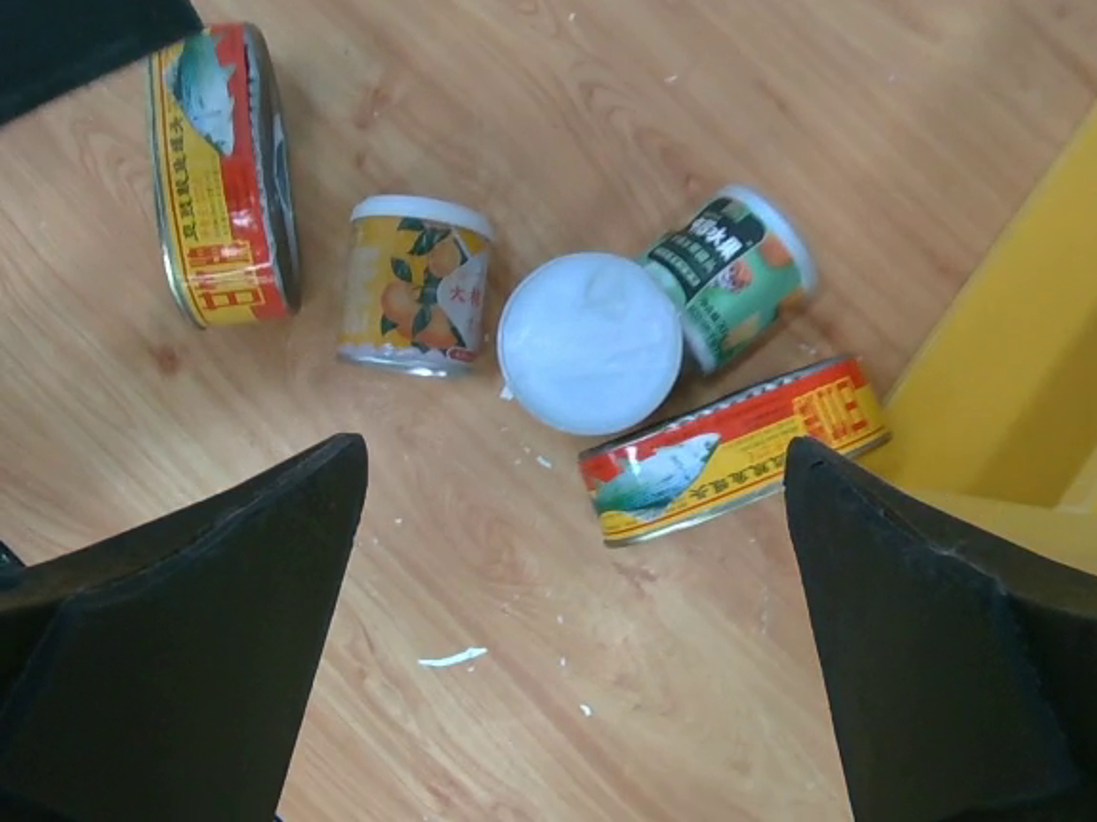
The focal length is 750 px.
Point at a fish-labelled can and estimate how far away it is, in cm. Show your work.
Location: (226, 226)
Edges: (205, 30), (238, 322)
Size in the image = √((238 - 205)² + (322 - 30)²) = 294 px
Physical size ≈ 13.2 cm
Depth = focal length · physical size / size in the image = 750 · 13.2 / 294 = 33.7 cm
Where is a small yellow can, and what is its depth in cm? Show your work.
Location: (416, 264)
Edges: (405, 371), (425, 199)
Size in the image = √((425 - 405)² + (371 - 199)²) = 173 px
Physical size ≈ 7.6 cm
Depth = focal length · physical size / size in the image = 750 · 7.6 / 173 = 32.9 cm
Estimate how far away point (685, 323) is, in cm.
33.0
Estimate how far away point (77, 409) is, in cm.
36.9
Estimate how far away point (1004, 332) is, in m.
0.40
